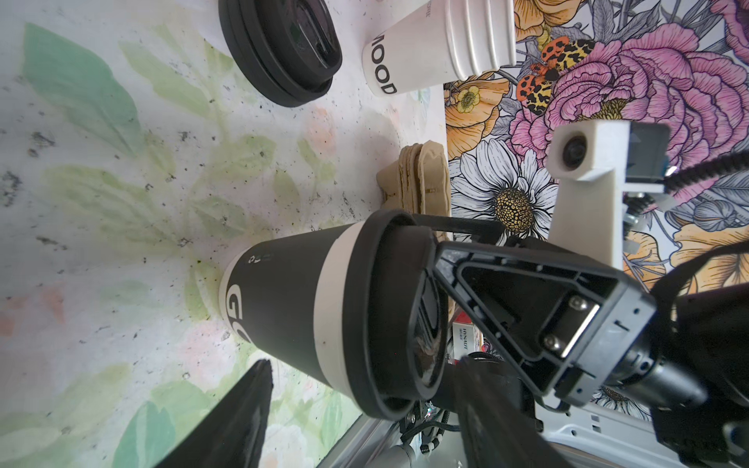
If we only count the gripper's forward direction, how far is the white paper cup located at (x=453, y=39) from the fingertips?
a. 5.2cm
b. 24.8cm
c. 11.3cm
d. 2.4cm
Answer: b
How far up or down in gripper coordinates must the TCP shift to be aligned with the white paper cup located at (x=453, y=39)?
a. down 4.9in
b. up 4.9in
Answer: b
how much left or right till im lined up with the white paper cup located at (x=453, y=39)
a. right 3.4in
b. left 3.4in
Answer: a
